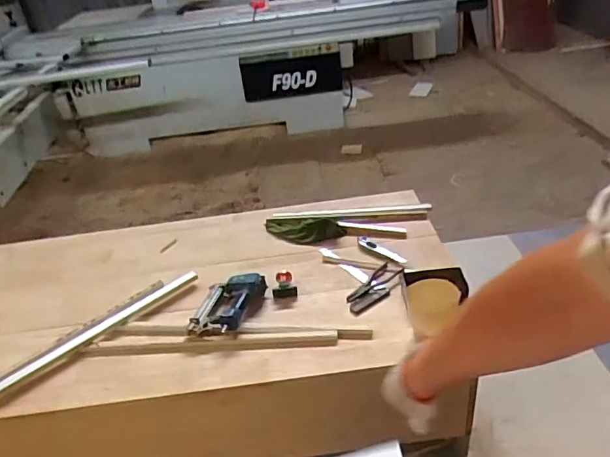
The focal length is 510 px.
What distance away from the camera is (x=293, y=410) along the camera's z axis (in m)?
1.325

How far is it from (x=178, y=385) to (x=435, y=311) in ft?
2.180

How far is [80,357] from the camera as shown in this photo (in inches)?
53.98

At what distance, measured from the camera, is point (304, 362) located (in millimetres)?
1283

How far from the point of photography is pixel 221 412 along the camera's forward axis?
50.64 inches

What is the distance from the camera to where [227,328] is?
1391 mm

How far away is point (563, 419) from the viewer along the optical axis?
1.544 m

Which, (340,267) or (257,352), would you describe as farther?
(340,267)

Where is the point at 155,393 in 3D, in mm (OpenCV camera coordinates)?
(-370, 410, 1255)

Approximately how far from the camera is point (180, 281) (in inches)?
62.82

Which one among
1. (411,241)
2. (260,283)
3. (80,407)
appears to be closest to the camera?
(80,407)

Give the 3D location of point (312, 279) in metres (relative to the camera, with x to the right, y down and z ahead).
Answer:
(0.023, 0.160, 1.577)

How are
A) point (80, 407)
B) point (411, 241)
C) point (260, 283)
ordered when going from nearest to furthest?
point (80, 407)
point (260, 283)
point (411, 241)

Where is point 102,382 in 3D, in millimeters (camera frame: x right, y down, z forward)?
(-524, 399, 1309)

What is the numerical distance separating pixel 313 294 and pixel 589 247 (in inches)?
47.46

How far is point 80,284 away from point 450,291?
1.253 metres

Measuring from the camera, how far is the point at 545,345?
0.443 meters

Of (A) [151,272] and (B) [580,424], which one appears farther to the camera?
(A) [151,272]

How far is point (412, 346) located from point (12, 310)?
1320 millimetres

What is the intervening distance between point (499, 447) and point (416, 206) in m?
0.845

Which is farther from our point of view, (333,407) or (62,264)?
(62,264)

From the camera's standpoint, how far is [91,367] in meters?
1.346

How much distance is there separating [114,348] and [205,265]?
42.7cm
